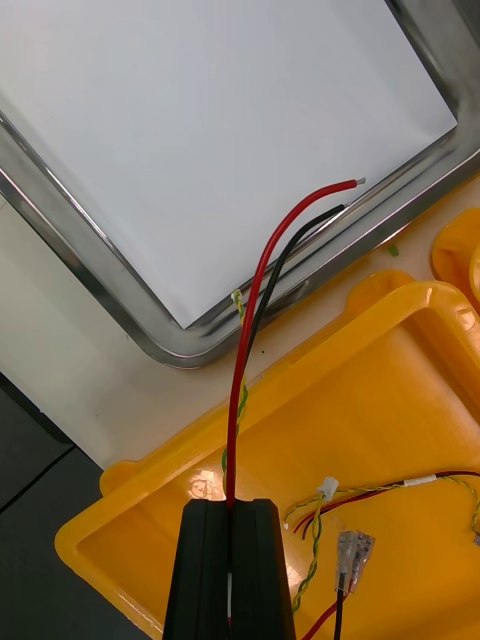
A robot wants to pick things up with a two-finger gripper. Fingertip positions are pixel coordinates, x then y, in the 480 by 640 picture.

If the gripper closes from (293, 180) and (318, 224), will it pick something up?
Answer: Yes

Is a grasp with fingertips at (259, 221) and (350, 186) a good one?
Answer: No

